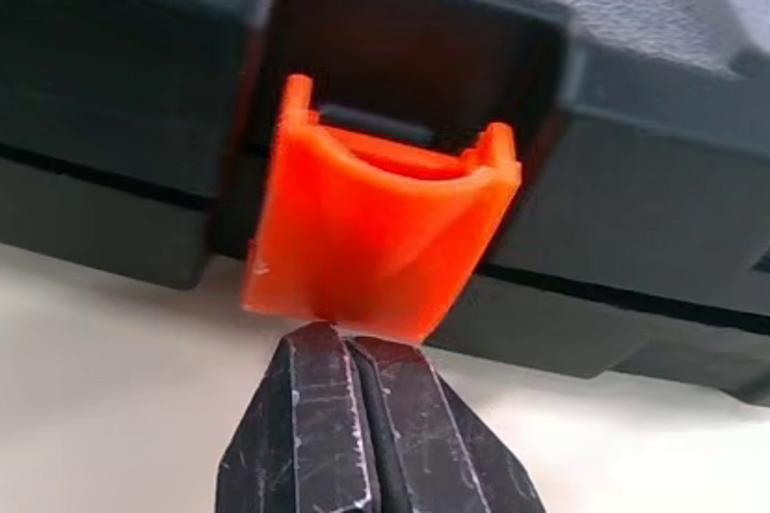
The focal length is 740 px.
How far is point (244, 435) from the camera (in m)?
0.075
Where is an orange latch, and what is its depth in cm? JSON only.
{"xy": [380, 235], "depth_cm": 8.1}
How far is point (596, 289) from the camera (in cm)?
10.9
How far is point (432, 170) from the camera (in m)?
0.083
